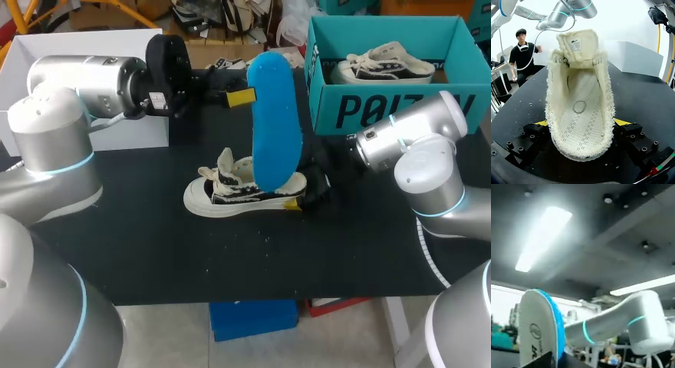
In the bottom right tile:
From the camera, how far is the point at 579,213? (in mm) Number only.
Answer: 2784
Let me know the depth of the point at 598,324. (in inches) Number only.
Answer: 20.1
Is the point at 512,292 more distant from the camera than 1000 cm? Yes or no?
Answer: no
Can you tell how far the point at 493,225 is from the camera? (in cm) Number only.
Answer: 300.1
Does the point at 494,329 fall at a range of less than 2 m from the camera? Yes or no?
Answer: no
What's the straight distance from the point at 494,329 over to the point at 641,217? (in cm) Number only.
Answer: 427.9
